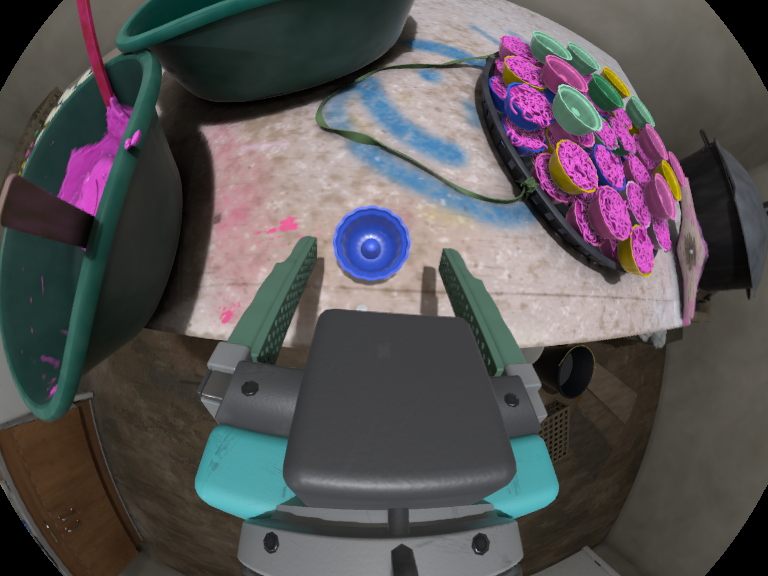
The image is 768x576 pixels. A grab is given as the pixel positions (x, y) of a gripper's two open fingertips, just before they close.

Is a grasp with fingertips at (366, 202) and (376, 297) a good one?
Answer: No

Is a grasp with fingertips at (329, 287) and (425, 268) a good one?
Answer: No

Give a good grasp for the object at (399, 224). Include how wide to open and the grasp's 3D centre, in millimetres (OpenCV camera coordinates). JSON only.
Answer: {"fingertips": [[323, 242], [418, 254]], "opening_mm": 80, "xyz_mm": [-11, -33, 215]}

